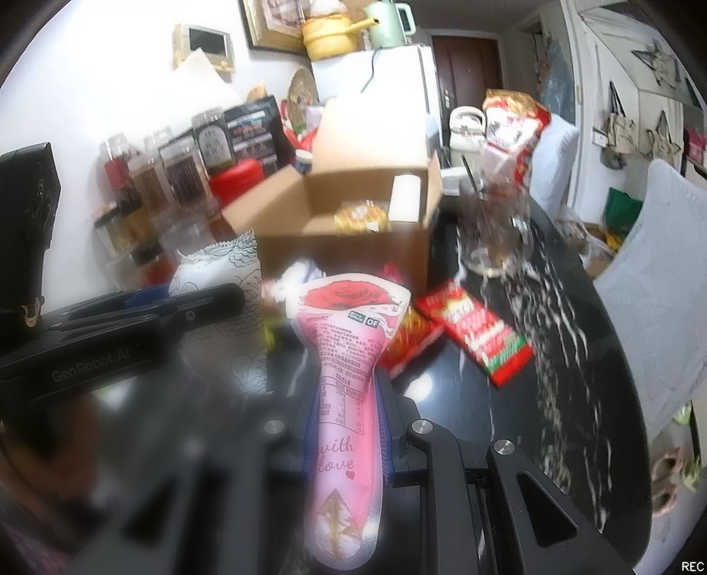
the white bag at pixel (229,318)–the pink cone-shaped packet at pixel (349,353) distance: 0.073 m.
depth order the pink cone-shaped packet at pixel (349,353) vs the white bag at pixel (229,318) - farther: The white bag.
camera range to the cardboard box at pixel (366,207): 0.440 m.
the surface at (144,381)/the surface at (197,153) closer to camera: The surface at (144,381).
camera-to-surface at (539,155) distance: 0.525 m.
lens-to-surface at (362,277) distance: 0.167 m.
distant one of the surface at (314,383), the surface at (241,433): The surface at (241,433).
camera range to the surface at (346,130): 0.479 m.
